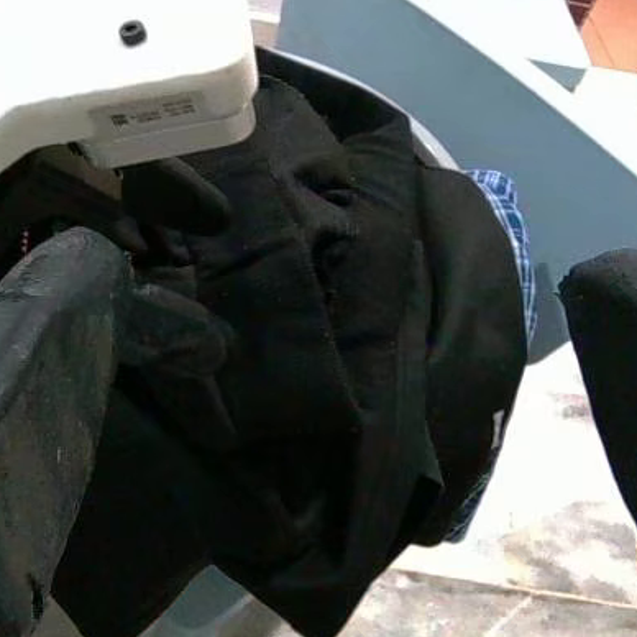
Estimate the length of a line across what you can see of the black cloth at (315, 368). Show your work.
Real size ~ 25.9 cm
Edges: (244, 583), (401, 112)
Apparent size = sqrt((401 - 244)**2 + (583 - 112)**2) = 496 px
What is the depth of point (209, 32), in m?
0.136
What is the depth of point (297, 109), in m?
0.335
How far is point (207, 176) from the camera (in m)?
0.275
